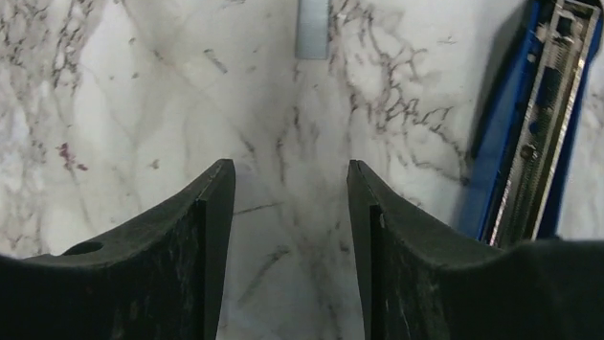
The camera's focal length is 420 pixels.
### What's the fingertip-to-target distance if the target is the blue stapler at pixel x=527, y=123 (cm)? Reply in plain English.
Distance from the fingertips to the blue stapler at pixel x=527, y=123: 8.3 cm.

